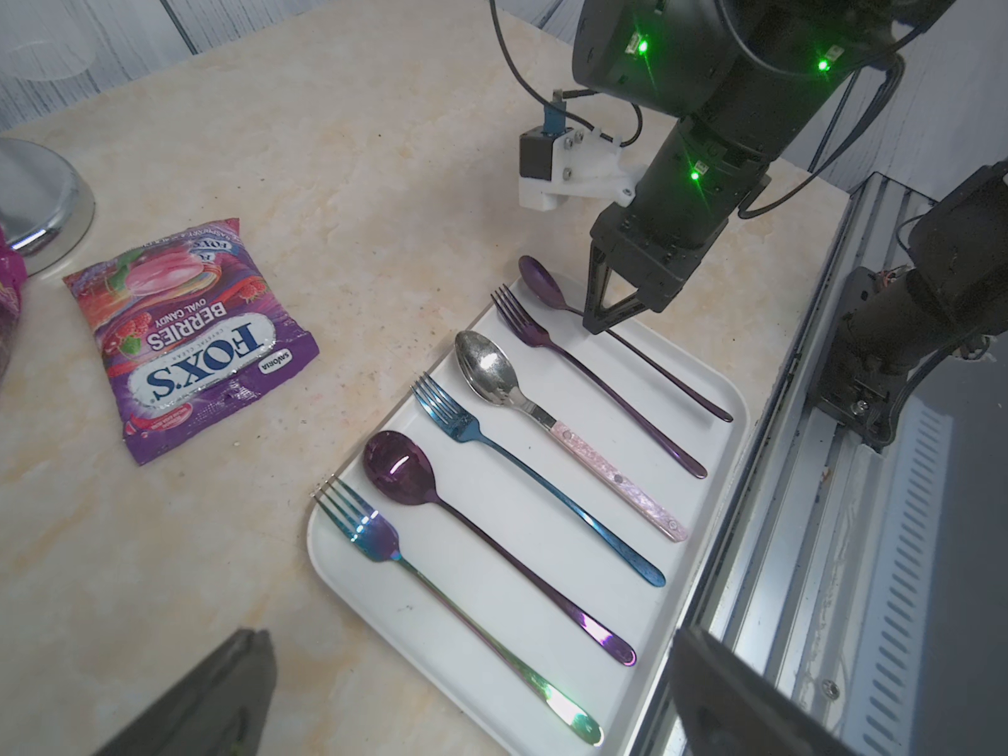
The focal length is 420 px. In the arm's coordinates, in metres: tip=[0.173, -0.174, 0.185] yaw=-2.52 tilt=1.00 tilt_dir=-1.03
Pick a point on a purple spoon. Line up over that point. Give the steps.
Purple spoon: pixel (399, 470)
Going straight down, the gripper lands at: (418, 644)
Offset right in the picture ≈ -0.016 m
Offset up in the picture ≈ 0.088 m
Picture right, in the arm's axes = (cos(yaw), sin(yaw)) = (cos(-2.52), sin(-2.52)) = (-0.813, -0.582)
Picture up, in the arm's axes = (-sin(yaw), cos(yaw)) = (0.582, -0.813)
Move = offset right × picture right + offset up × picture up = -0.016 × (-0.813, -0.582) + 0.088 × (0.582, -0.813) = (0.064, -0.062) m
Goal = tip + move = (0.173, -0.174) + (0.064, -0.062) = (0.237, -0.236) m
Distance to move = √(0.064² + (-0.062)²) = 0.089 m
Lined up before moving (within 0.02 m)? 0.089 ≥ 0.02, so no
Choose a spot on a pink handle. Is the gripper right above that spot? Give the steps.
Pink handle: pixel (654, 513)
Going straight down, the gripper lands at: (418, 644)
Offset right in the picture ≈ 0.159 m
Offset up in the picture ≈ 0.073 m
Picture right, in the arm's axes = (cos(yaw), sin(yaw)) = (cos(-2.52), sin(-2.52)) = (-0.813, -0.582)
Picture up, in the arm's axes = (-sin(yaw), cos(yaw)) = (0.582, -0.813)
Move = offset right × picture right + offset up × picture up = 0.159 × (-0.813, -0.582) + 0.073 × (0.582, -0.813) = (-0.087, -0.152) m
Goal = tip + move = (0.173, -0.174) + (-0.087, -0.152) = (0.086, -0.326) m
Distance to move = √((-0.087)² + (-0.152)²) = 0.175 m
Lined up (within 0.02 m)? 0.175 ≥ 0.02, so no
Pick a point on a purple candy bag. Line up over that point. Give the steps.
Purple candy bag: pixel (201, 342)
Going straight down, the gripper lands at: (418, 644)
Offset right in the picture ≈ -0.152 m
Offset up in the picture ≈ 0.164 m
Picture right, in the arm's axes = (cos(yaw), sin(yaw)) = (cos(-2.52), sin(-2.52)) = (-0.813, -0.582)
Picture up, in the arm's axes = (-sin(yaw), cos(yaw)) = (0.582, -0.813)
Move = offset right × picture right + offset up × picture up = -0.152 × (-0.813, -0.582) + 0.164 × (0.582, -0.813) = (0.219, -0.045) m
Goal = tip + move = (0.173, -0.174) + (0.219, -0.045) = (0.392, -0.219) m
Distance to move = √(0.219² + (-0.045)²) = 0.224 m
Lined up before moving (within 0.02 m)? 0.224 ≥ 0.02, so no
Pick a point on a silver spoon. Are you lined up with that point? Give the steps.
Silver spoon: pixel (487, 368)
Going straight down, the gripper lands at: (418, 644)
Offset right in the picture ≈ 0.045 m
Offset up in the picture ≈ 0.167 m
Picture right, in the arm's axes = (cos(yaw), sin(yaw)) = (cos(-2.52), sin(-2.52)) = (-0.813, -0.582)
Picture up, in the arm's axes = (-sin(yaw), cos(yaw)) = (0.582, -0.813)
Move = offset right × picture right + offset up × picture up = 0.045 × (-0.813, -0.582) + 0.167 × (0.582, -0.813) = (0.061, -0.162) m
Goal = tip + move = (0.173, -0.174) + (0.061, -0.162) = (0.234, -0.336) m
Distance to move = √(0.061² + (-0.162)²) = 0.173 m
Lined up (within 0.02 m)? 0.173 ≥ 0.02, so no
